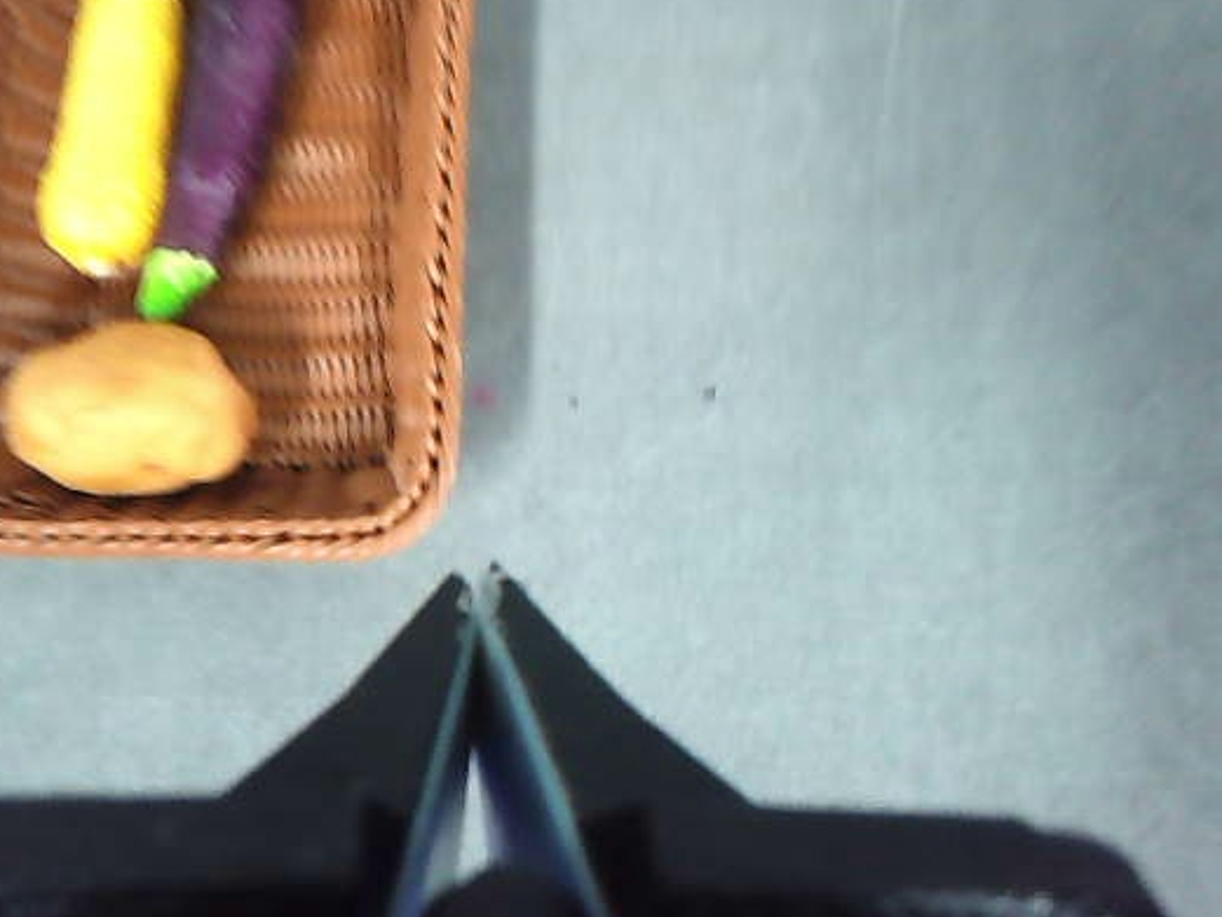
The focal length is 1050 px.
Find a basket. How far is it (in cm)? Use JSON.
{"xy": [402, 186], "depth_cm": 41.6}
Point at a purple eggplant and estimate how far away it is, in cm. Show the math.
Pixel: (228, 94)
Edge pixels: (182, 110), (272, 127)
Apparent span = sqrt((272 - 182)^2 + (127 - 110)^2) = 92 px
Actual span: about 3.3 cm
Distance from the camera = focal length * actual span / apparent span = 1050 * 3.3 / 92 = 37.7 cm
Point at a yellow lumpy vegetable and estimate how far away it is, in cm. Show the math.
Pixel: (116, 104)
Edge pixels: (62, 100), (172, 125)
Apparent span = sqrt((172 - 62)^2 + (125 - 100)^2) = 113 px
Actual span: about 4.1 cm
Distance from the camera = focal length * actual span / apparent span = 1050 * 4.1 / 113 = 38.1 cm
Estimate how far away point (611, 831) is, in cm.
6.6
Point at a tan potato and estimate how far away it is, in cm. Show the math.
Pixel: (125, 411)
Edge pixels: (1, 408), (256, 408)
Apparent span = 256 - 1 = 255 px
Actual span: about 8.7 cm
Distance from the camera = focal length * actual span / apparent span = 1050 * 8.7 / 255 = 35.8 cm
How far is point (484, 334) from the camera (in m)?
0.422
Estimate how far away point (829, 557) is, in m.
0.395
